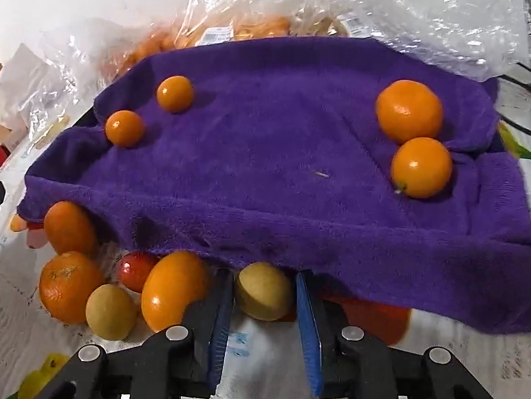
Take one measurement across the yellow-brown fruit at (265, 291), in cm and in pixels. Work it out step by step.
Physical span: about 2.4 cm
Opposite edges: (265, 263), (265, 321)
Span in pixels = 321 - 263 = 58 px
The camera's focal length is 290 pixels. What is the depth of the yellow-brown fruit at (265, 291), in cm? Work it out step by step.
Depth = focal length * physical span / span in pixels = 290 * 2.4 / 58 = 12.0 cm
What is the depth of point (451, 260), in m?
0.09
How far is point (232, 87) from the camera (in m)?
0.26
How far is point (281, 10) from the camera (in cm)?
30.6
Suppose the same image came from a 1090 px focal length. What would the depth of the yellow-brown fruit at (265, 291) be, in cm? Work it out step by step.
Depth = focal length * physical span / span in pixels = 1090 * 2.4 / 58 = 45.1 cm
